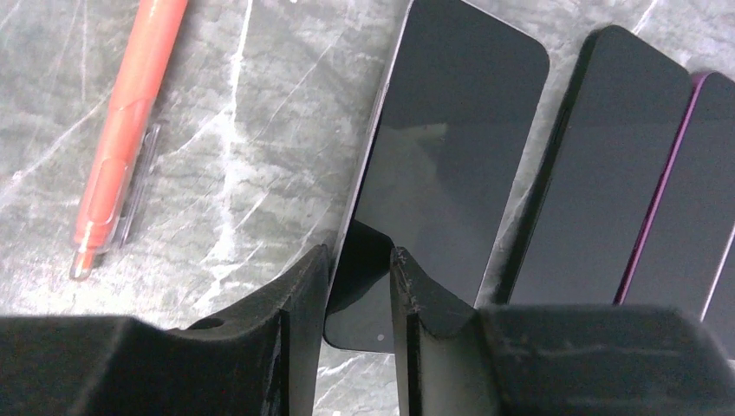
Hey, is the red pen at <131, 130> within 21 cm of your fingertips right now?
Yep.
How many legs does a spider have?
Eight legs
Does the end effector have to travel left to line up with the black phone at <452, 147>?
Nope.
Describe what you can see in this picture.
My black gripper fingers are at the edge of a flat, dark, rounded-corner slab on a grey marbled surface, with more dark slabs to the right and a coral-coloured pen to the left.
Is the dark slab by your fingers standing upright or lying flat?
Lying flat
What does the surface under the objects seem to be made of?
It looks like grey marble or a marble-patterned material.
